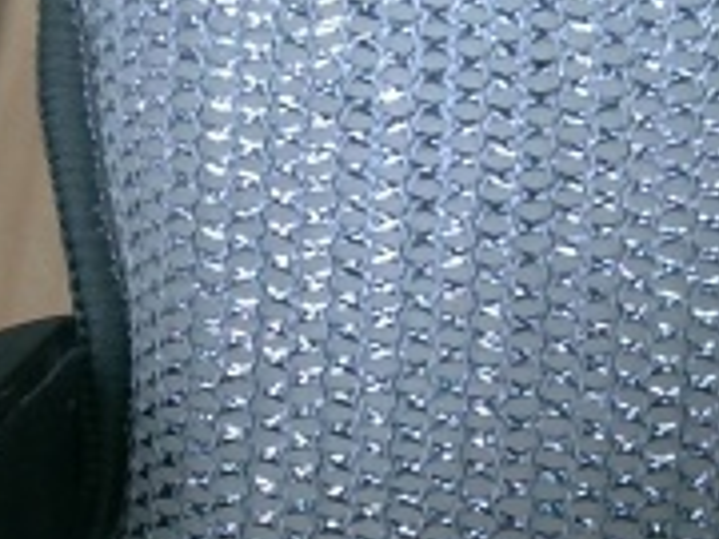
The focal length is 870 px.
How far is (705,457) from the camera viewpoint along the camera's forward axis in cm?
8.1

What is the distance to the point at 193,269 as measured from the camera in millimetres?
82

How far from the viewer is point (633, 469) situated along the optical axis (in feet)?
0.27

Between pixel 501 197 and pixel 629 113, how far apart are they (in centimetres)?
1.4

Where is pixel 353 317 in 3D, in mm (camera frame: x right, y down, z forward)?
(-1, 4, 81)

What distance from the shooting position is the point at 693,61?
0.261 feet

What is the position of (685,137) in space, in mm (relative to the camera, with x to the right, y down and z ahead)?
(30, -12, 79)

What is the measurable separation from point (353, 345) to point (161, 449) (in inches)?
0.85

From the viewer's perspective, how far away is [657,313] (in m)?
0.08

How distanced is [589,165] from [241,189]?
3.2cm

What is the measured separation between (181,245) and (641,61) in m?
0.05

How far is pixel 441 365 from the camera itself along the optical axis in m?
0.08

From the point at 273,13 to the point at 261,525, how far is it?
0.05 m

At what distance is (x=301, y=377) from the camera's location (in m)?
0.08

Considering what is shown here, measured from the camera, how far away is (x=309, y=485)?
0.08 meters

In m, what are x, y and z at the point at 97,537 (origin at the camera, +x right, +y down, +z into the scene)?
(-0.026, 0.027, 0.086)

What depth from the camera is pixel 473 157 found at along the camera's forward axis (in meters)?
0.08

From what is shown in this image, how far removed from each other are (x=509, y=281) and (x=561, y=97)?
17mm
